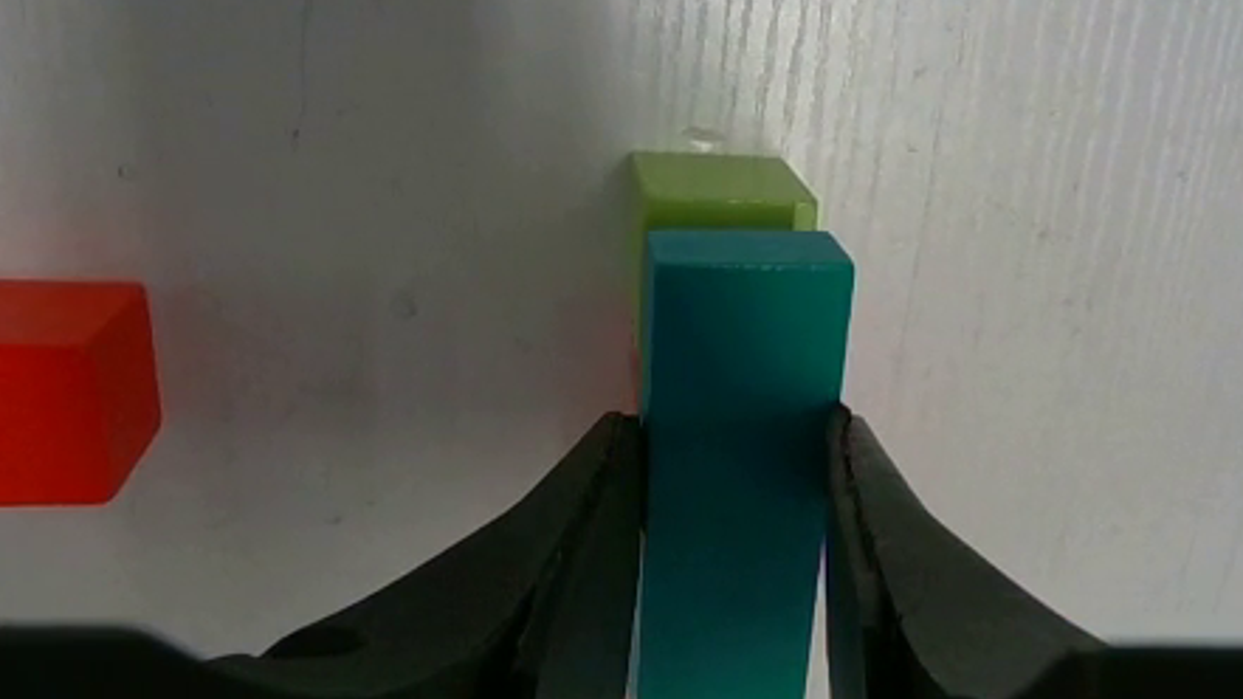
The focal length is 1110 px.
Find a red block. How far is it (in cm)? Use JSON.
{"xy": [15, 381], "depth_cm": 14.4}
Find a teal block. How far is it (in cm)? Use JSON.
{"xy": [748, 305], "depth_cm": 13.7}
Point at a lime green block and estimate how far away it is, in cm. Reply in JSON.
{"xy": [680, 187], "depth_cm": 15.9}
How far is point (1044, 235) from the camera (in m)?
0.20
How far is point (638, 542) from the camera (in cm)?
14.0
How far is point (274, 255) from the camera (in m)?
0.17
